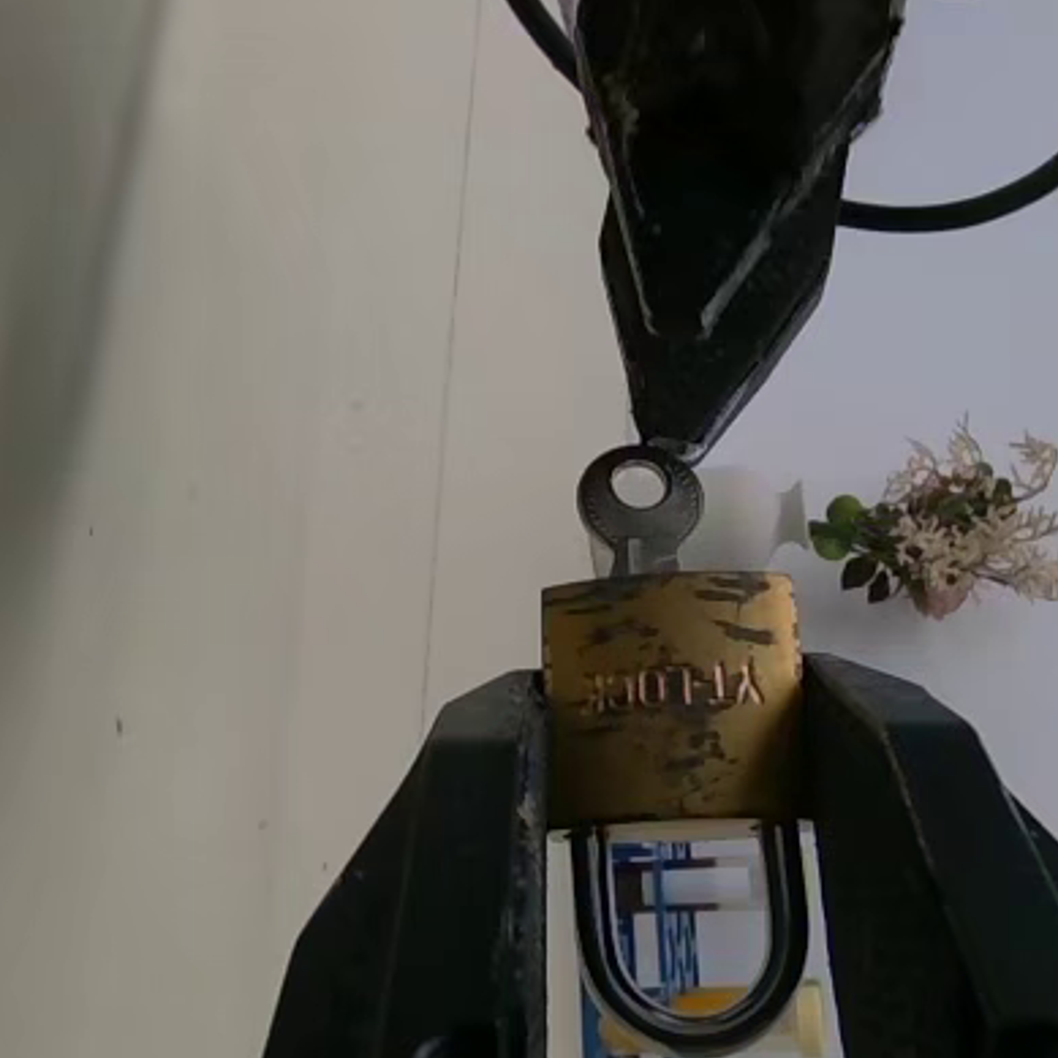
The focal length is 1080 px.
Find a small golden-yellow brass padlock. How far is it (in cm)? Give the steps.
Pixel: (673, 670)
Endpoints: (551, 704), (798, 695)
Apparent span = sqrt((798 - 551)^2 + (704 - 695)^2) = 247 px
Physical span ≈ 2.2 cm
Distance = focal length * physical span / apparent span = 1080 * 2.2 / 247 = 9.6 cm
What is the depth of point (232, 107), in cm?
26.9
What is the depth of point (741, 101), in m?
0.106
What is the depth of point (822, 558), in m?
0.793
